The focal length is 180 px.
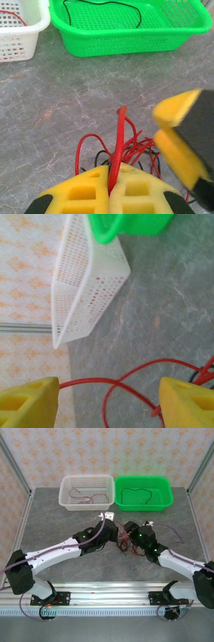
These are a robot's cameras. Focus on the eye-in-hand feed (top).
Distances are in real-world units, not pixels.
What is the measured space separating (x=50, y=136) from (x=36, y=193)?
8.8cm

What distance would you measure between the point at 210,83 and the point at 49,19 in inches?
15.97

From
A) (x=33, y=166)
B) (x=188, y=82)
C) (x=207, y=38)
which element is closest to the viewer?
(x=33, y=166)

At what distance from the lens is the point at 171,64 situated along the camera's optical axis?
44.6 cm

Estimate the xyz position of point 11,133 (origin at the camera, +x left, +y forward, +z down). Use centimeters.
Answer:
(15.4, 28.5, 4.3)

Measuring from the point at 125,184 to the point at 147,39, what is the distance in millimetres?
357

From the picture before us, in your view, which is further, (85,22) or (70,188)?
(85,22)

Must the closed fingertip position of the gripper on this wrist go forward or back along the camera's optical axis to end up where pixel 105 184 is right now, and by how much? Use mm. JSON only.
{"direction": "back", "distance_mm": 24}

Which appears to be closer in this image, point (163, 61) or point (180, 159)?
point (180, 159)

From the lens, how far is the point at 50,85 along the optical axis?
0.342 m

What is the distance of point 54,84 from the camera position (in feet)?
1.129

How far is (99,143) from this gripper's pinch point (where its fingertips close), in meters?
0.218

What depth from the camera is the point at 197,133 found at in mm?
102

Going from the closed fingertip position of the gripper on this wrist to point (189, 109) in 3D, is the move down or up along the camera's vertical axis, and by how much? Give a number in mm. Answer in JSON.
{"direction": "up", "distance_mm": 34}

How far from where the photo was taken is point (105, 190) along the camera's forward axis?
0.212ft

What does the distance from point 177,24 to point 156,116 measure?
1.482 feet

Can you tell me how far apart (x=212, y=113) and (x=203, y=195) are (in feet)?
0.294

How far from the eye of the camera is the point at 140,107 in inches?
14.30

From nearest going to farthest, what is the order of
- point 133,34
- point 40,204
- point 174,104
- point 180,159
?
point 40,204 → point 174,104 → point 180,159 → point 133,34

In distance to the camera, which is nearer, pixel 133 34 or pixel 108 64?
pixel 133 34

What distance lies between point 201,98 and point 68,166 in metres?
0.230

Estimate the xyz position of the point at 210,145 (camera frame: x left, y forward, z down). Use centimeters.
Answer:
(-5.8, 9.6, 2.2)

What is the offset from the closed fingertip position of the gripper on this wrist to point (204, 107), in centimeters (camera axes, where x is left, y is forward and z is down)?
(-5.9, 1.6, -3.5)

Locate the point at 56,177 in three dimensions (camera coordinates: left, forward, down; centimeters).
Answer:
(7.7, 26.9, 10.8)

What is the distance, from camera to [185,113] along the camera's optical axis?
0.112m

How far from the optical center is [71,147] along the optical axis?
11.60 inches

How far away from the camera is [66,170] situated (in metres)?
0.276
